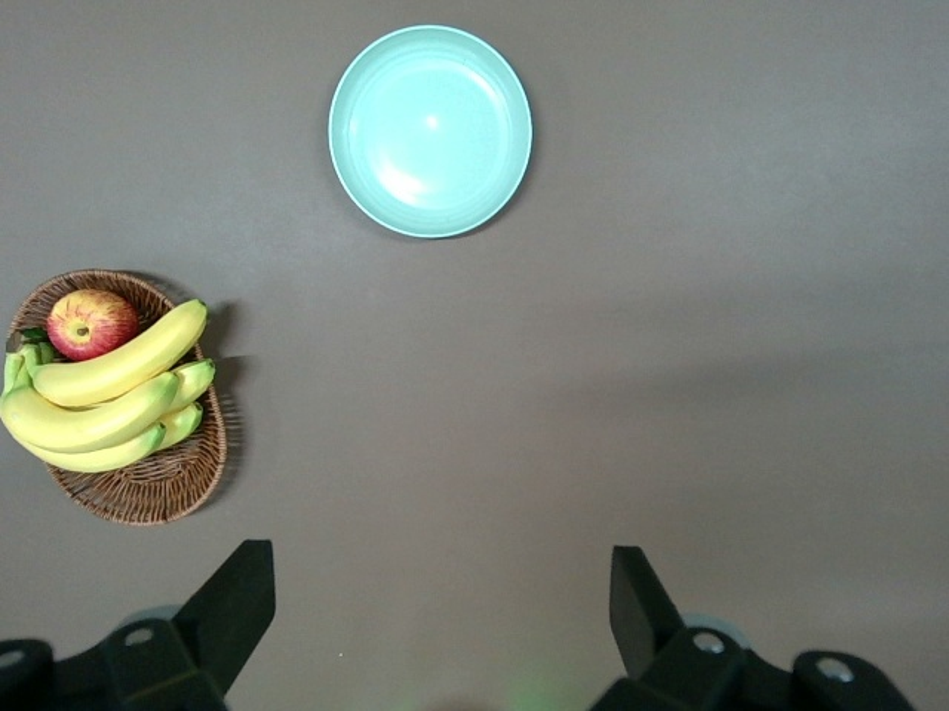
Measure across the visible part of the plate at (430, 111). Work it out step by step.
Actual span ≈ 19.8 cm
Edge pixels: (329, 131), (531, 131)
Span in the image = 531 − 329 = 202 px
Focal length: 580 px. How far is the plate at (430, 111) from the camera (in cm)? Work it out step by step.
Distance = focal length × actual span ÷ span in the image = 580 × 19.8 ÷ 202 = 56.9 cm
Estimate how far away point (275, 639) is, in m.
0.680
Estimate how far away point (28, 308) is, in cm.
57.9
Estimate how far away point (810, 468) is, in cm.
64.2
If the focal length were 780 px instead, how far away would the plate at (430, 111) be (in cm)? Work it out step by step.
Distance = focal length × actual span ÷ span in the image = 780 × 19.8 ÷ 202 = 76.5 cm
